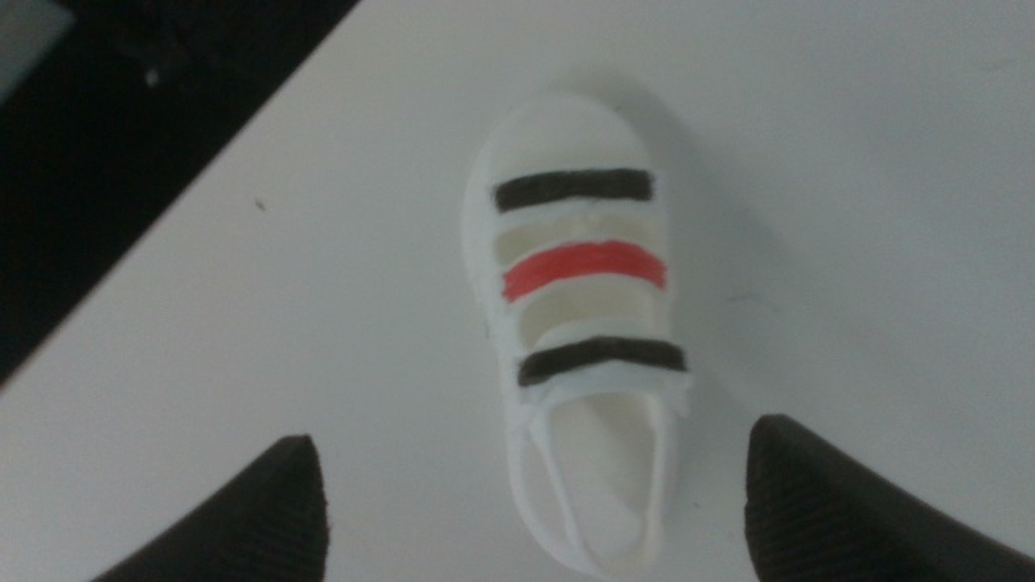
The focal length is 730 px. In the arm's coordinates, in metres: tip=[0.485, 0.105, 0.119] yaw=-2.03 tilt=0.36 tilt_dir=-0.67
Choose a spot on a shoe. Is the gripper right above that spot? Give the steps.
Shoe: pixel (578, 338)
Spot straight below the gripper: (518, 396)
Offset right in the image: about 0.016 m
Offset up in the image: about 0.016 m
Image right, in the arm's axes = (cos(yaw), sin(yaw)) = (cos(-2.03), sin(-2.03)) = (-0.443, -0.896)
Image up, in the arm's axes = (-sin(yaw), cos(yaw)) = (0.896, -0.443)
Move = offset right * image right + offset up * image up = 0.016 * (-0.443, -0.896) + 0.016 * (0.896, -0.443) = (0.007, -0.021) m
Target = tip + move = (0.485, 0.105) + (0.007, -0.021) = (0.492, 0.084) m
Length of the move = sqrt(0.007^2 + (-0.021)^2) = 0.022 m
Lined up (within 0.02 m)? 0.022 >= 0.02, so no
